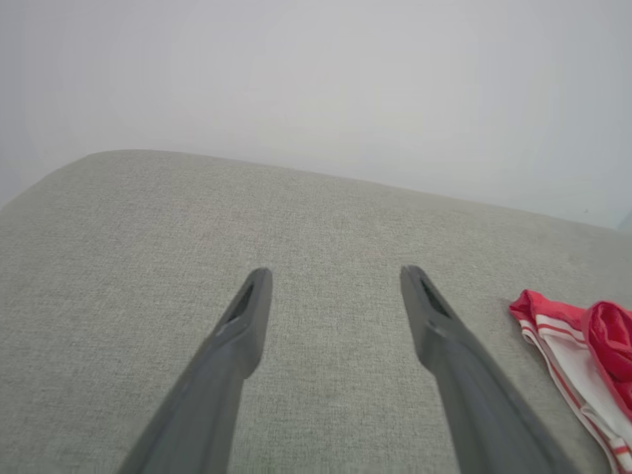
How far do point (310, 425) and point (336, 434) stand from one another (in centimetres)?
1.5

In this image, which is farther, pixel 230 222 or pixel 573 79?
pixel 573 79

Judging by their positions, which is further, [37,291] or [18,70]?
[18,70]

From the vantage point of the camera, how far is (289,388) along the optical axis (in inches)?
7.71

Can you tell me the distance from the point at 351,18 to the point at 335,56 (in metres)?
0.056

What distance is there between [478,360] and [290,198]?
315 mm

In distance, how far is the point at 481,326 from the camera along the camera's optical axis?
0.802 ft

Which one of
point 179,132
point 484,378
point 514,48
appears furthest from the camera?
point 179,132

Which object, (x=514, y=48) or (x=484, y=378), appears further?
(x=514, y=48)

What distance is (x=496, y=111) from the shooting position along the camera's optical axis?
528 millimetres

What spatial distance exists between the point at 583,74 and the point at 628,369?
53.0 centimetres

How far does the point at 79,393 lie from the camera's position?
0.183m

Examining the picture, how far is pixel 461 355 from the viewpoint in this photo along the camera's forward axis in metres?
0.068

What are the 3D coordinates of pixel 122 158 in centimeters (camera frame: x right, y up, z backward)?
(-24.1, 9.9, -40.9)

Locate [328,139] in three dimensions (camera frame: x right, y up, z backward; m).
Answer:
(0.020, 0.172, -0.562)

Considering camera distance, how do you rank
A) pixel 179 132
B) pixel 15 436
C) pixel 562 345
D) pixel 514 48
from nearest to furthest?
pixel 15 436 → pixel 562 345 → pixel 514 48 → pixel 179 132

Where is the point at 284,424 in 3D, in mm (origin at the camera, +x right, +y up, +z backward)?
(-18, -103, -181)

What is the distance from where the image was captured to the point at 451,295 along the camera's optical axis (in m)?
0.267

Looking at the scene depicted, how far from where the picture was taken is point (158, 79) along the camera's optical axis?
509 mm

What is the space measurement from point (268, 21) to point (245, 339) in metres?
0.504

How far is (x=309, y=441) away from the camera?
177 millimetres

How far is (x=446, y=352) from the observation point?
0.071 m

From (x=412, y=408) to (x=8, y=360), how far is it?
0.240m
